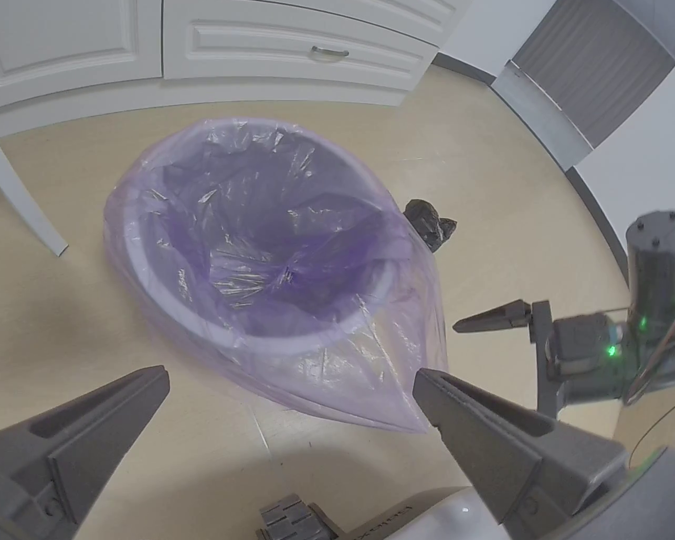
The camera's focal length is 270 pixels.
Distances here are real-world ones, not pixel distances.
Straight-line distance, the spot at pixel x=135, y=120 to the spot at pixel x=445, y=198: 826 mm.
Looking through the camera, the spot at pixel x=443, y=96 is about 1178 mm away.
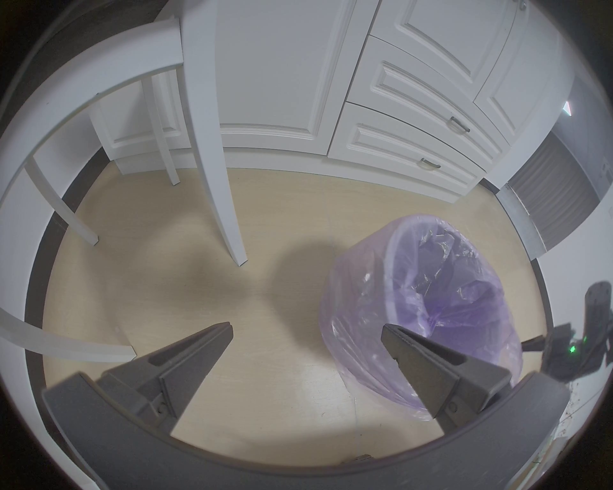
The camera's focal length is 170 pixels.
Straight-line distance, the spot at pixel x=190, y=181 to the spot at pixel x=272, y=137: 297 mm.
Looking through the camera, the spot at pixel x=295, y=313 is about 325 mm away.
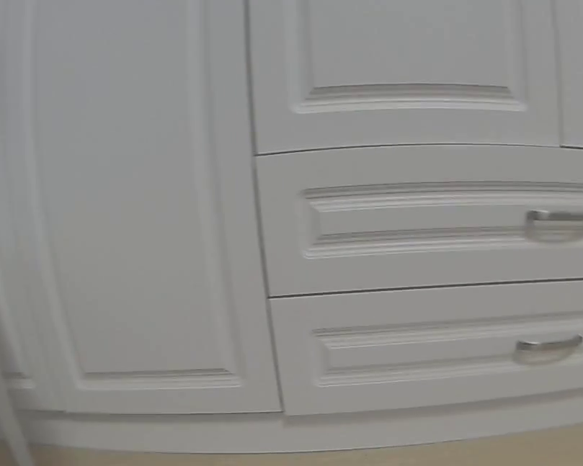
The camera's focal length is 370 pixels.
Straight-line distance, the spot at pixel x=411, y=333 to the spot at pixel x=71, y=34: 638 mm.
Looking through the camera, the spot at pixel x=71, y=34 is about 490 mm away.
